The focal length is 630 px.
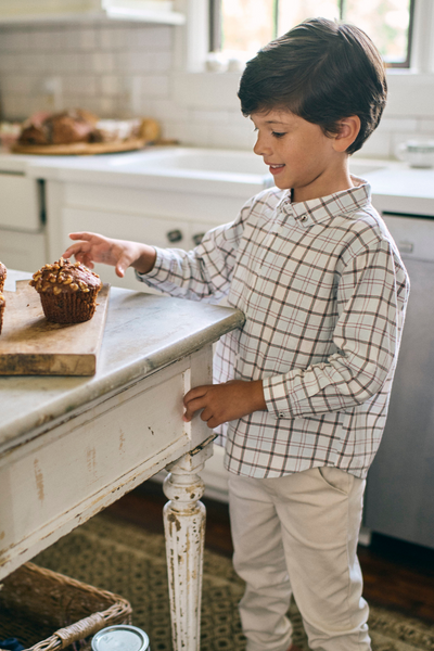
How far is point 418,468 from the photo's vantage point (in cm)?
151

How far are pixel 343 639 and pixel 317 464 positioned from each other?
12.9 inches

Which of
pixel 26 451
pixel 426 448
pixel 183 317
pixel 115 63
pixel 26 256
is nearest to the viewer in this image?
pixel 26 451

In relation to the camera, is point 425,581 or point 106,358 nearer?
point 106,358

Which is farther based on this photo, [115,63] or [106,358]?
[115,63]

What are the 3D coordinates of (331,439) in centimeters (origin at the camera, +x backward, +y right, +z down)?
(-100, 18, 18)

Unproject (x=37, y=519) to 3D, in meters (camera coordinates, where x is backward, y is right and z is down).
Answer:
(-0.67, -0.19, 0.21)

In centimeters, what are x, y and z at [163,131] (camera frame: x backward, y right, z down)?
(-253, -22, -78)

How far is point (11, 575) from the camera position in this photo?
135cm

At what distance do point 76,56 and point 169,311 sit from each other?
7.06 ft

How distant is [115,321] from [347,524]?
0.53 meters

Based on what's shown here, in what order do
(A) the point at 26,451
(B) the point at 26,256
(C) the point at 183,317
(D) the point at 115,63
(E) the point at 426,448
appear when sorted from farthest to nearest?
(D) the point at 115,63
(B) the point at 26,256
(E) the point at 426,448
(C) the point at 183,317
(A) the point at 26,451

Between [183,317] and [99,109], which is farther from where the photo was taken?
[99,109]

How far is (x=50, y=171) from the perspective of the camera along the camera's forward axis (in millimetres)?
1923

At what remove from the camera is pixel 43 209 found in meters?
2.01

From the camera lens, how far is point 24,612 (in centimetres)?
132

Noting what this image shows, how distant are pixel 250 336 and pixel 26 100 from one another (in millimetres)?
2277

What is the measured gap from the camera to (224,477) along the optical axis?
5.87 feet

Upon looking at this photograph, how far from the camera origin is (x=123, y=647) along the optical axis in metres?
1.06

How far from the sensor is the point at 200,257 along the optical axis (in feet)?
3.84

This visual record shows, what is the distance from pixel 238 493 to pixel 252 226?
0.48 meters

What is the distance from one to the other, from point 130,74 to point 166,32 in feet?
0.75

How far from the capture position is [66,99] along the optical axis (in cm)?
273
